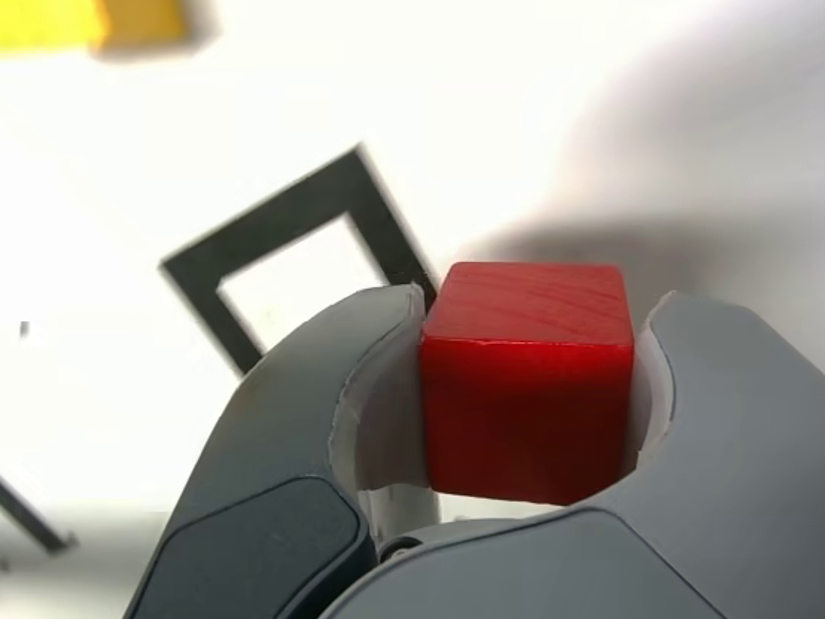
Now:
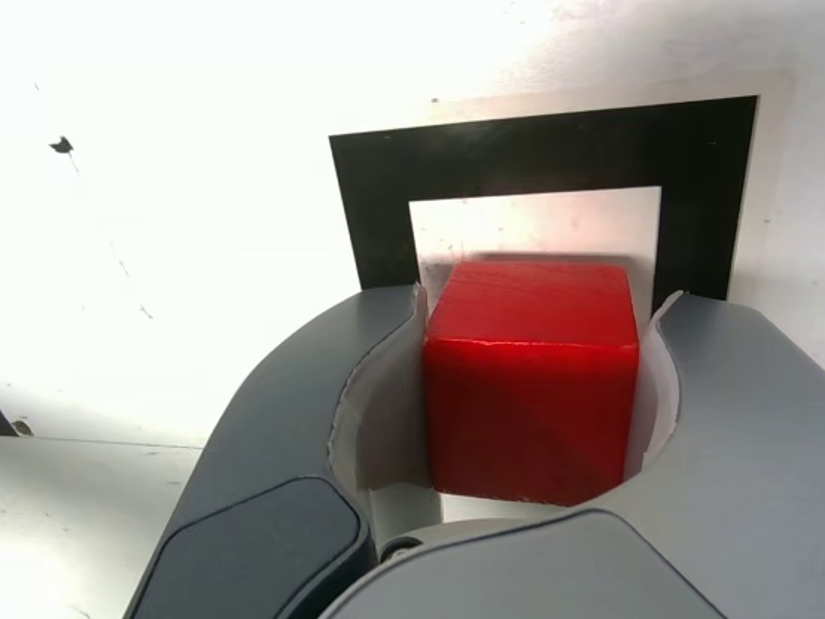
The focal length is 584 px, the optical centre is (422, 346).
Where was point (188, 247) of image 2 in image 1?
[114, 364]
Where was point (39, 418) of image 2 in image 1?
[80, 527]
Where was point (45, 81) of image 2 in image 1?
[1, 292]
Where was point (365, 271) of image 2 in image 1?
[217, 338]
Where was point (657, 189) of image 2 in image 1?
[344, 218]
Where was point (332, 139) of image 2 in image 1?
[159, 263]
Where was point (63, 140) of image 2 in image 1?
[22, 324]
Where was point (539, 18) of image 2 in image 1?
[225, 152]
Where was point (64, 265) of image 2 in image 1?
[53, 405]
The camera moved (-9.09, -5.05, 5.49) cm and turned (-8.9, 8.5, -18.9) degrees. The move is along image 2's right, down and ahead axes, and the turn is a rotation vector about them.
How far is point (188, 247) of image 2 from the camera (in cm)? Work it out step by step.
Match in image 1: (114, 364)
Lens distortion: small
Corrected for the turn = (114, 364) rotated by (8.9, -8.5, 18.9) degrees = (14, 143)
Parallax in x = 14 - 188 = -174 px
Pixels from centre = 14 - 422 = -408 px
Depth = (focal length · move right - pixels from centre · move ahead) / parallax = (584 · (-9.09) - (-408) · 5.49) / (-174) = (-5308.56 - (-2239.92)) / (-174) = -3068.64 / (-174) = 17.6 cm
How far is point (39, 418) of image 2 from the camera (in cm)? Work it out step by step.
Match in image 1: (80, 527)
Lens distortion: small
Corrected for the turn = (80, 527) rotated by (8.9, -8.5, 18.9) degrees = (-68, 303)
Parallax in y = 303 - 418 = -115 px
Pixels from centre = 303 - 346 = -43 px
Depth = (focal length · move down - pixels from centre · move ahead) / parallax = (584 · (-5.05) - (-43) · 5.49) / (-115) = (-2949.2 - (-236.07)) / (-115) = -2713.13 / (-115) = 23.6 cm
